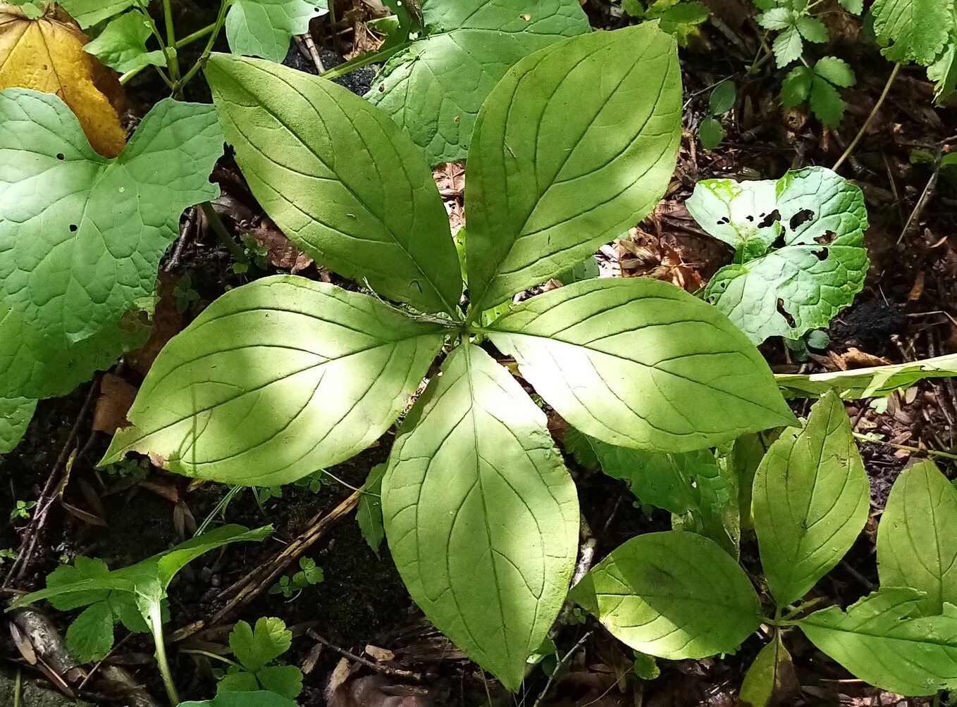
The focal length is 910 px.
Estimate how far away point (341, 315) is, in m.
0.242
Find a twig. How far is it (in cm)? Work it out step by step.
Location: (366, 662)
Edges: (306, 634), (420, 681)
Size in pixels = sqrt((420 - 306)^2 + (681 - 634)^2) = 123 px
Physical size ≈ 4.4 cm
Distance = focal length * physical size / size in pixels = 910 * 4.4 / 123 = 32.6 cm
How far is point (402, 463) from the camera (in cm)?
23.6
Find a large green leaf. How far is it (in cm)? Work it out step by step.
Location: (483, 514)
Edges: (459, 350), (505, 686)
Size in pixels = sqrt((505 - 459)^2 + (686 - 350)^2) = 339 px
Physical size ≈ 8.7 cm
Distance = focal length * physical size / size in pixels = 910 * 8.7 / 339 = 23.4 cm
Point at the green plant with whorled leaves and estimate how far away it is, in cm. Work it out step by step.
Location: (377, 349)
Edges: (277, 483), (674, 43)
Size in pixels = sqrt((674 - 277)^2 + (483 - 43)^2) = 593 px
Physical size ≈ 15.5 cm
Distance = focal length * physical size / size in pixels = 910 * 15.5 / 593 = 23.8 cm
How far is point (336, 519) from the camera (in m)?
0.334
